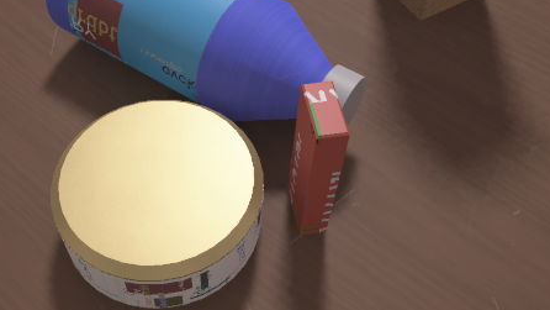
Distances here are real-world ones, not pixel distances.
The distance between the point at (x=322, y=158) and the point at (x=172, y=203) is 61 mm.
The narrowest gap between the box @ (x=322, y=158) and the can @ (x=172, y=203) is 14 mm.
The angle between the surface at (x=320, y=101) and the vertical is 90 degrees.
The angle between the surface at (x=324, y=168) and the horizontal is 90 degrees.
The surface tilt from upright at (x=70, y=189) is 90 degrees.
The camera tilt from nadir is 35 degrees.
